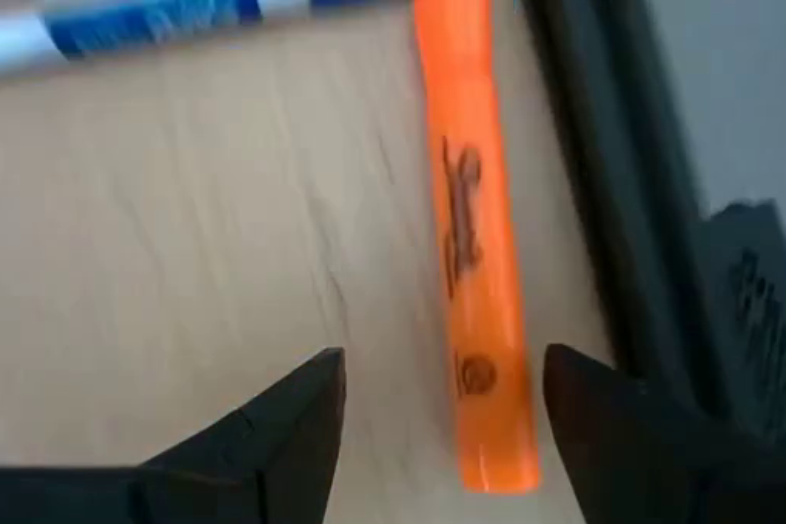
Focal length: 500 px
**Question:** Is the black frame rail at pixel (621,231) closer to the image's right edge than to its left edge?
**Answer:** yes

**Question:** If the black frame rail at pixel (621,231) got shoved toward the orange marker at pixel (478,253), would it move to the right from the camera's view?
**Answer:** no

